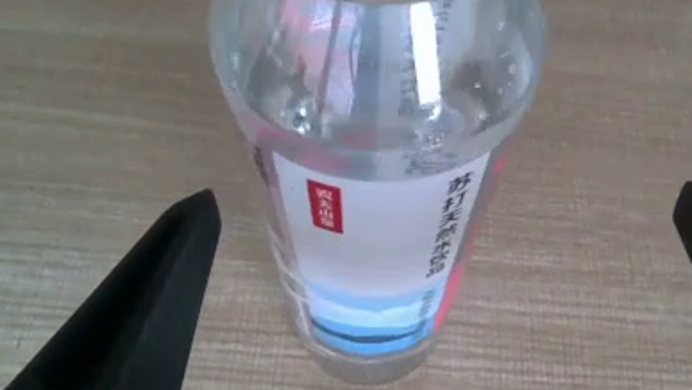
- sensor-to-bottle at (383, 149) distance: 9.0 centimeters
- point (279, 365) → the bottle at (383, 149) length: 15.3 centimeters
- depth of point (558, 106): 28.6 centimeters
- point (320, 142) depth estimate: 9.0 centimeters
